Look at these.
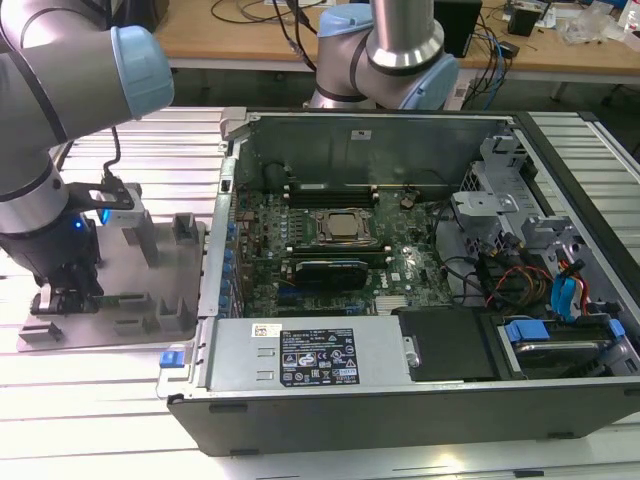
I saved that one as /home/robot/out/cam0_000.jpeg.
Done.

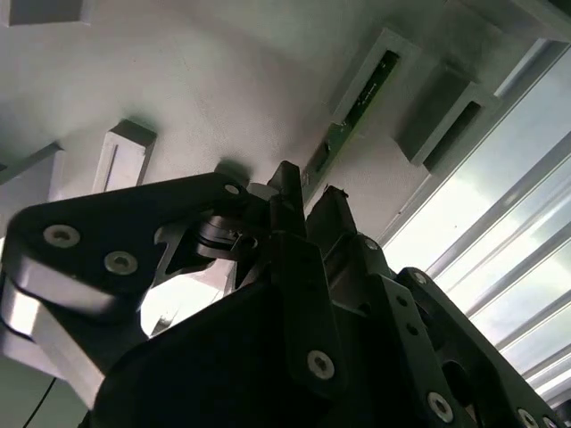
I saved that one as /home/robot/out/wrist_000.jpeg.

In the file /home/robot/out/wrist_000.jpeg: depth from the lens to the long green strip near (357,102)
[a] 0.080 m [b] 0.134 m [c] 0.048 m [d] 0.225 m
b
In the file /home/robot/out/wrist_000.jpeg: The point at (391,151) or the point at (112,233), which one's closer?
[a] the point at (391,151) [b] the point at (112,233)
b
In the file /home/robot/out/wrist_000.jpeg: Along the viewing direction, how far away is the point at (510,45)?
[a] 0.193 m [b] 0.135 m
b
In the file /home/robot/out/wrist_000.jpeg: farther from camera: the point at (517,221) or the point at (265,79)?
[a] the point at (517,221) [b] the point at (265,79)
a
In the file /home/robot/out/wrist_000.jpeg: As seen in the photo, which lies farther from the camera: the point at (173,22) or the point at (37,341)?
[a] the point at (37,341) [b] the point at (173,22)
b
